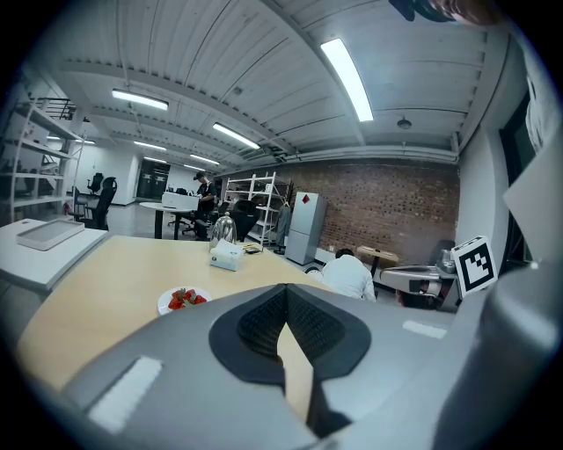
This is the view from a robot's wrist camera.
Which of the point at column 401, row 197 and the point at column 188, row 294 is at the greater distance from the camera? The point at column 401, row 197.
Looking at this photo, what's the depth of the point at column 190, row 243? ~71.9 centimeters.
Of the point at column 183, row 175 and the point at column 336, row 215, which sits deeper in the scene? The point at column 183, row 175.
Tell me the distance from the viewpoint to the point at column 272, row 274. ~59.8 centimeters.
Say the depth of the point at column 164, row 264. ~42.6 centimeters.
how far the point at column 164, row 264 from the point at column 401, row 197 ~313.3 centimeters.
